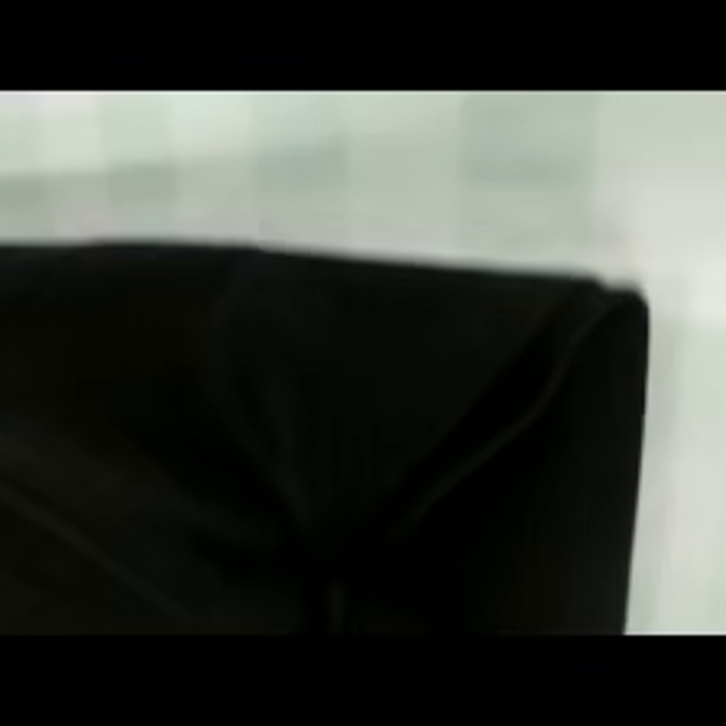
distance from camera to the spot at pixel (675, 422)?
~21.9 centimeters
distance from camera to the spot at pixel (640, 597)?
~23.9 centimeters
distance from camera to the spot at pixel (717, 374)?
~21.0 centimeters
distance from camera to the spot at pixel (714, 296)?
~20.5 centimeters
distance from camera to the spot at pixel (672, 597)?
~23.4 centimeters
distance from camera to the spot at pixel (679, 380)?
~21.6 centimeters
